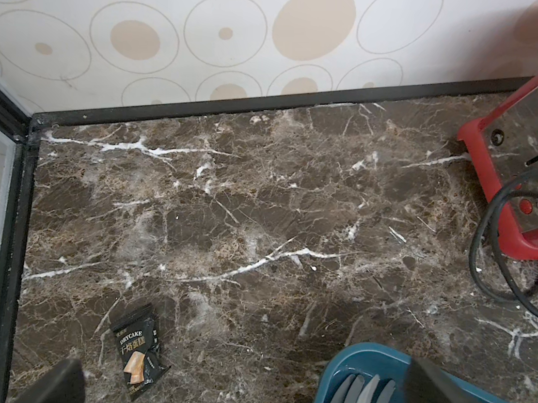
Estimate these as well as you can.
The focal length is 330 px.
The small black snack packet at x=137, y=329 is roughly 0.04 m across.
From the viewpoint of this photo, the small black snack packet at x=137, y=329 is 0.36 m away.
